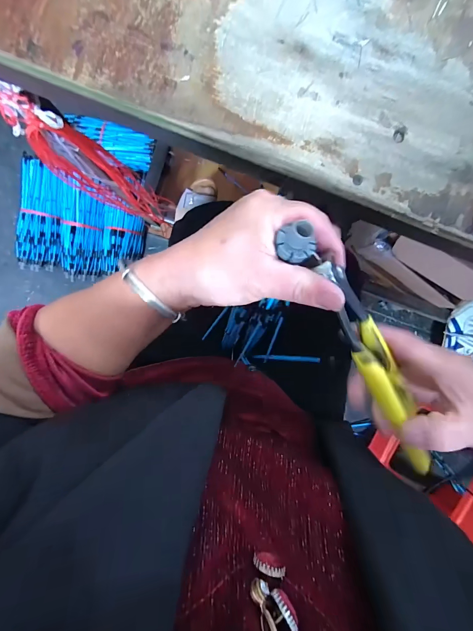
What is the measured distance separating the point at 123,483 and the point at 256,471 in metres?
0.084

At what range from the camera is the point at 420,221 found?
0.868 ft

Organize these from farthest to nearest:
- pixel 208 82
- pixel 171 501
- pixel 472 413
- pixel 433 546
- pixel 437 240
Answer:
1. pixel 437 240
2. pixel 208 82
3. pixel 472 413
4. pixel 433 546
5. pixel 171 501

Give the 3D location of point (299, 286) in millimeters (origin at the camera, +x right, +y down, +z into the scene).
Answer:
(37, -17, 175)

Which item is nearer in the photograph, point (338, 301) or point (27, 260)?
point (338, 301)

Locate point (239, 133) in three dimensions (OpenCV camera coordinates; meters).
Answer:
(0.002, -0.148, 0.246)

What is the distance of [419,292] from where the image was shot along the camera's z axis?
87.4 centimetres

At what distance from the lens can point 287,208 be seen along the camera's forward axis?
7.00 inches

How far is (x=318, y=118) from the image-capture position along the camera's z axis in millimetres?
249

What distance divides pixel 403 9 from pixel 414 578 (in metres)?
0.392

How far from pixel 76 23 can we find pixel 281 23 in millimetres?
159

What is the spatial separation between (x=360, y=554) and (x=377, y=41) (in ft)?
1.188

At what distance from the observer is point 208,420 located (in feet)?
0.593

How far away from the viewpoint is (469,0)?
0.248 meters

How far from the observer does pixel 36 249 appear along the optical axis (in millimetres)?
903

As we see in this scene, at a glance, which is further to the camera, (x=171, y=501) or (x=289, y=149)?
(x=289, y=149)

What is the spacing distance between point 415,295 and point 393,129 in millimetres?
767

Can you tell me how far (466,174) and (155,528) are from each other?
1.119ft

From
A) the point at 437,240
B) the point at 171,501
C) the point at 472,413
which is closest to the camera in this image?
the point at 171,501

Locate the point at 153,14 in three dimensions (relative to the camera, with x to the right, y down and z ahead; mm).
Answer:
(-64, -232, 233)

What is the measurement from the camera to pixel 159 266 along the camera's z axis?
0.188 metres

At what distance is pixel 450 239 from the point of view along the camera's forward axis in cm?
27.1

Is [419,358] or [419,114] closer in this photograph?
[419,358]
